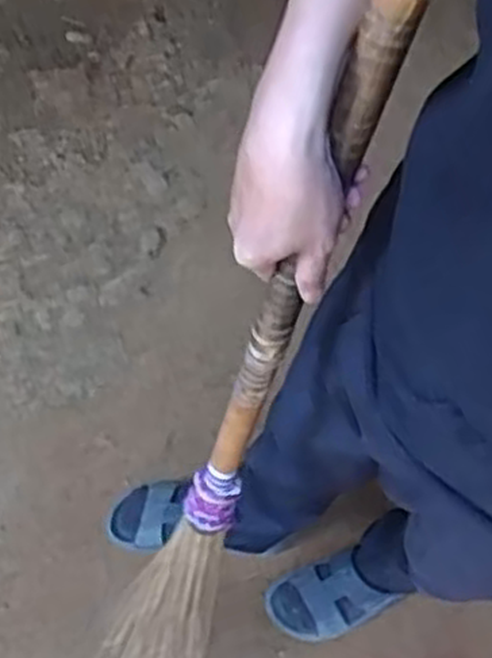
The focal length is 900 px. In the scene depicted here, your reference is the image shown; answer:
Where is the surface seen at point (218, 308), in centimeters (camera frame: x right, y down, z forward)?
(-4.7, -3.6, 155.3)

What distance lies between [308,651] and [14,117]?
1.082m

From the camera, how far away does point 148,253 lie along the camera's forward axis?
1.593 m

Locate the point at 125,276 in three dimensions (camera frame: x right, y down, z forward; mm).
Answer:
(-209, -90, 1574)

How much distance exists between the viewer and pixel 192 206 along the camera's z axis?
1635 millimetres

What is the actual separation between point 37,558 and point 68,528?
0.063m

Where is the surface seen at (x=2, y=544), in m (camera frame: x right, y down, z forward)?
(-0.374, 0.332, 1.399)

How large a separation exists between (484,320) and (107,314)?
46.44 inches

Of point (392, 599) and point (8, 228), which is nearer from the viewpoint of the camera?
point (392, 599)

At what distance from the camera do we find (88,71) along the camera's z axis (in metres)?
1.755

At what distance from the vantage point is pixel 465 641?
4.383 ft

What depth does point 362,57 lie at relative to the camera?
476mm

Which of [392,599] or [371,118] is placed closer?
[371,118]

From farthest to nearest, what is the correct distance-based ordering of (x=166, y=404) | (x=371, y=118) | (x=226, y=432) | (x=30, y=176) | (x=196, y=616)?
1. (x=30, y=176)
2. (x=166, y=404)
3. (x=196, y=616)
4. (x=226, y=432)
5. (x=371, y=118)

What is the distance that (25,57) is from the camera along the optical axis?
5.746 ft

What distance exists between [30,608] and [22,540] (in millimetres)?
103

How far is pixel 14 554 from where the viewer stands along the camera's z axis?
1393mm

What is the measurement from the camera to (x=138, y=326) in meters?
1.536

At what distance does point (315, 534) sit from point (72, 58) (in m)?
1.023

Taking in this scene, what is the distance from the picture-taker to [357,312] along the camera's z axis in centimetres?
64.2

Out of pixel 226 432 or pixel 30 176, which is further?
pixel 30 176

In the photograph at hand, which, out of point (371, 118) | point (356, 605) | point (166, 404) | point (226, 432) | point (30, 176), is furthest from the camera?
point (30, 176)

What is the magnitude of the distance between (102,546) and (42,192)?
65.4 centimetres
